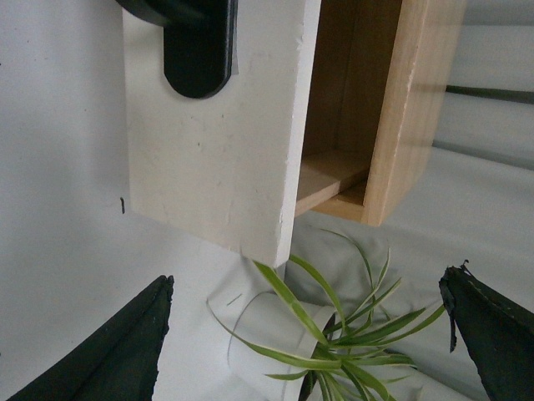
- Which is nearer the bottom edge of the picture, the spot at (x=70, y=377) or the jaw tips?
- The spot at (x=70, y=377) is nearer the bottom of the picture than the jaw tips.
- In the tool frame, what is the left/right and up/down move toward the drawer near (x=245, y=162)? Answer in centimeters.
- To line the gripper up with the drawer near (x=245, y=162) in its own frame, it should move 1.5 cm to the left and 2.7 cm up.
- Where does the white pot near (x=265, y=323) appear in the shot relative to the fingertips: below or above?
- The white pot near (x=265, y=323) appears below the fingertips in the shot.
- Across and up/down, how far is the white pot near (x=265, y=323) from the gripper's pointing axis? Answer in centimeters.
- The gripper should go 1.1 cm to the left and 32.7 cm down.
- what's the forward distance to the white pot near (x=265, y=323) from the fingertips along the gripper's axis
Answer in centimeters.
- 26.0 cm.
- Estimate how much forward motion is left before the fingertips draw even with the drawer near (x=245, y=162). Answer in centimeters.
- Roughly 2.7 cm.
